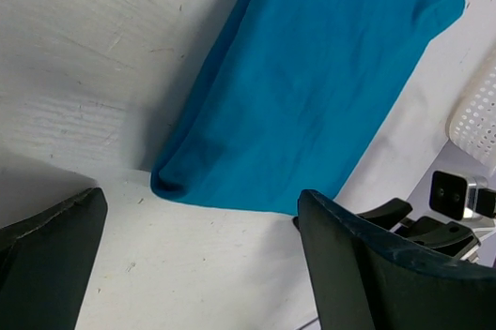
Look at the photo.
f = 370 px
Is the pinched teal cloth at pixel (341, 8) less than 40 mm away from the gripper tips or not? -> no
